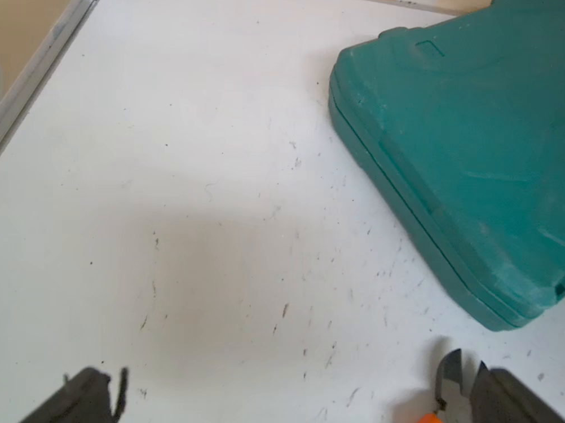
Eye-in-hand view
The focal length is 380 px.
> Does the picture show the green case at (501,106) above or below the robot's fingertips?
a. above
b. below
a
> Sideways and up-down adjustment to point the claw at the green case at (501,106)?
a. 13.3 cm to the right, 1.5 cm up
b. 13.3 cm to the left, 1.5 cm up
a
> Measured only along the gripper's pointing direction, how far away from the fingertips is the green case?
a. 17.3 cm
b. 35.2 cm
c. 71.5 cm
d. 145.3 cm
a
